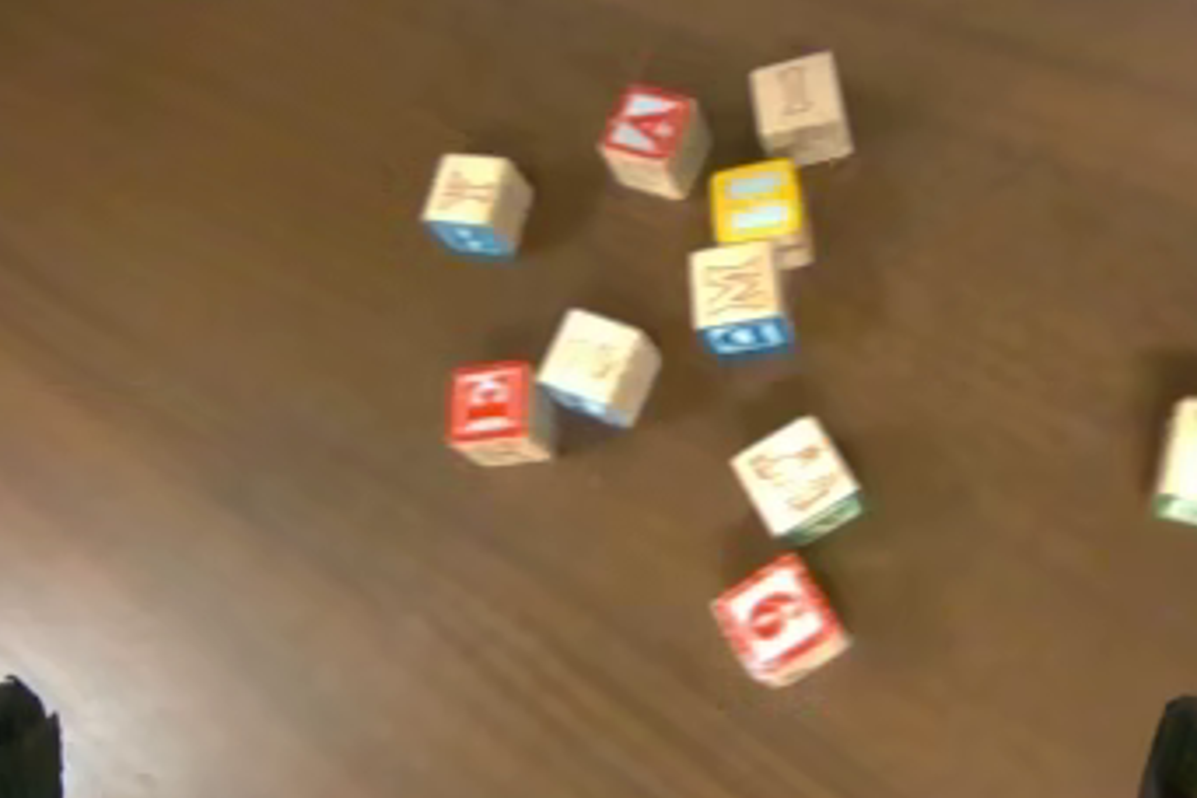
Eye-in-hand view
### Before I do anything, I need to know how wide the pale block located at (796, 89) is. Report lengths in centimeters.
About 3.2 cm.

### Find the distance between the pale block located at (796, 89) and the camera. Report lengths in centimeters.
About 42.4 cm.

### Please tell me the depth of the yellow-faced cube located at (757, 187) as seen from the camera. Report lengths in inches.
About 16.3 in.

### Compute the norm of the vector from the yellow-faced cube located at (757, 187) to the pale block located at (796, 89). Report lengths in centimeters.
About 4.2 cm.

